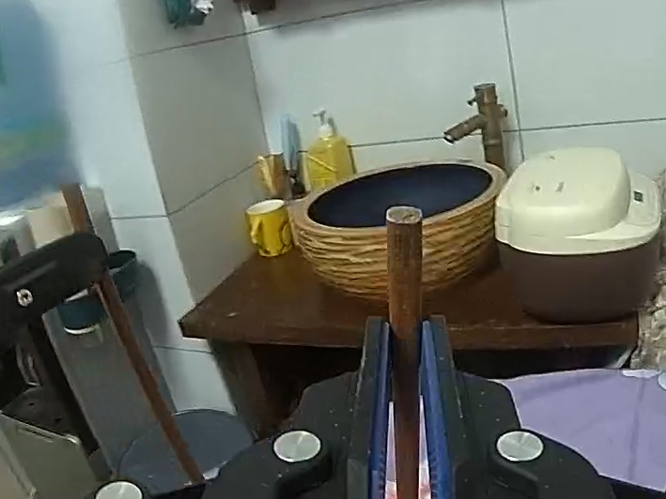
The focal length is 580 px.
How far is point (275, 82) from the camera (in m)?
1.301
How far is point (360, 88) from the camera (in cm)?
125.3
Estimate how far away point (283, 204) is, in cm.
122.5
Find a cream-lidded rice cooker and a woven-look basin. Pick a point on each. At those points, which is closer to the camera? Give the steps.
Cream-lidded rice cooker: pixel (577, 223), depth ≈ 71.3 cm
Woven-look basin: pixel (357, 240), depth ≈ 86.9 cm
Comparison: 71.3 < 86.9
Closer: cream-lidded rice cooker
